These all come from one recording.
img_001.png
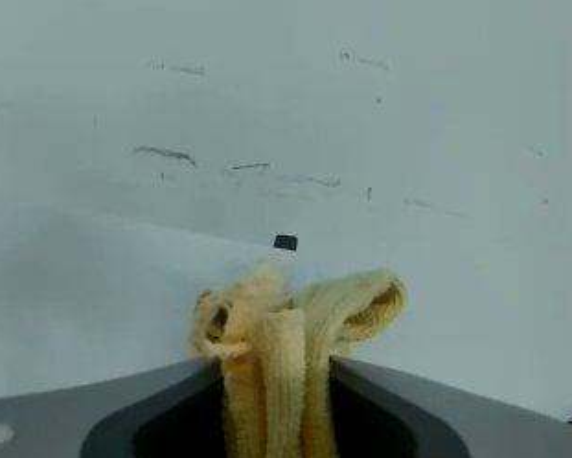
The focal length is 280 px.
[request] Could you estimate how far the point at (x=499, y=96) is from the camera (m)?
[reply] Maybe 0.212 metres.
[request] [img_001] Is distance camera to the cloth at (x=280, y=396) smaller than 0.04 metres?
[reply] no
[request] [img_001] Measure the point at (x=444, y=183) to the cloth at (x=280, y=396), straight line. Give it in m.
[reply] Approximately 0.276 metres.
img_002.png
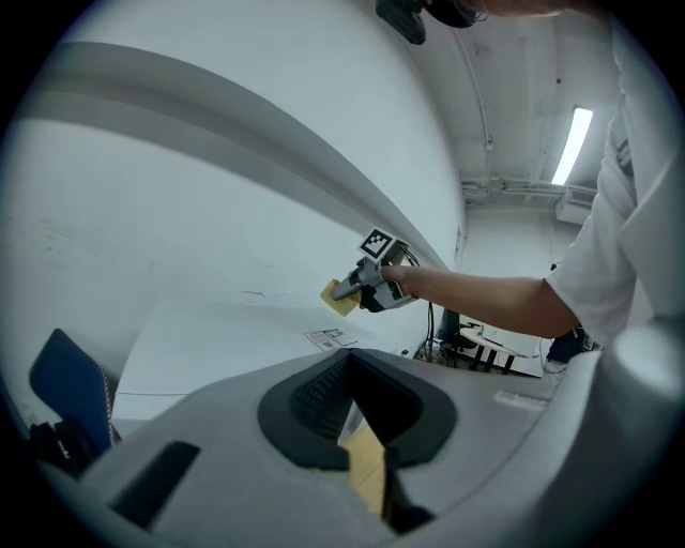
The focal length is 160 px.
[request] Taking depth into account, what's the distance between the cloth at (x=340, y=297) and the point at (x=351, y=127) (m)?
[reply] Roughly 0.578 metres in a straight line.
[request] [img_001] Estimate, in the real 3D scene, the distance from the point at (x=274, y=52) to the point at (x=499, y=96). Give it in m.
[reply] Roughly 0.217 metres.
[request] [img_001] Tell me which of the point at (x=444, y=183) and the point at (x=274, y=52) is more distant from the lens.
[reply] I'd go with the point at (x=444, y=183).
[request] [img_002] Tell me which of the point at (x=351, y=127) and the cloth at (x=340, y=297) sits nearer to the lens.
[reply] I'd say the cloth at (x=340, y=297).
